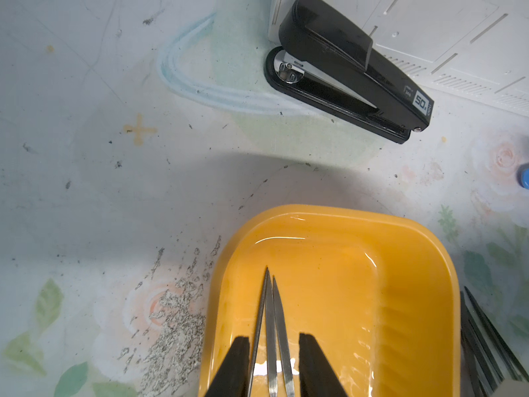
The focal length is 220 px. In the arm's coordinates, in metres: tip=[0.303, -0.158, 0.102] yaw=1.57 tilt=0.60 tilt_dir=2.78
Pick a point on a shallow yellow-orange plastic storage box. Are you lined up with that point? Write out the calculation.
Shallow yellow-orange plastic storage box: pixel (363, 269)
Spot straight below the gripper: (248, 287)
Error right in the picture ≈ 0.106 m
Error up in the picture ≈ 0.010 m
Picture right, in the arm's axes = (cos(yaw), sin(yaw)) = (cos(1.57), sin(1.57)) = (0.001, 1.000)
Picture up, in the arm's axes = (-sin(yaw), cos(yaw)) = (-1.000, 0.001)
Move = error right * picture right + error up * picture up = 0.106 * (0.001, 1.000) + 0.010 * (-1.000, 0.001) = (-0.010, 0.106) m
Target = tip + move = (0.303, -0.158) + (-0.010, 0.106) = (0.293, -0.052) m
Length of the move = sqrt((-0.010)^2 + 0.106^2) = 0.106 m
Lined up (within 0.02 m)? 0.106 >= 0.02, so no
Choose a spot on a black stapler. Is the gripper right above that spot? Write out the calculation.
Black stapler: pixel (325, 68)
Spot straight below the gripper: (248, 287)
Error right in the picture ≈ 0.053 m
Error up in the picture ≈ 0.157 m
Picture right, in the arm's axes = (cos(yaw), sin(yaw)) = (cos(1.57), sin(1.57)) = (0.001, 1.000)
Picture up, in the arm's axes = (-sin(yaw), cos(yaw)) = (-1.000, 0.001)
Move = error right * picture right + error up * picture up = 0.053 * (0.001, 1.000) + 0.157 * (-1.000, 0.001) = (-0.157, 0.053) m
Target = tip + move = (0.303, -0.158) + (-0.157, 0.053) = (0.146, -0.105) m
Length of the move = sqrt((-0.157)^2 + 0.053^2) = 0.166 m
Lined up (within 0.02 m)? 0.166 >= 0.02, so no
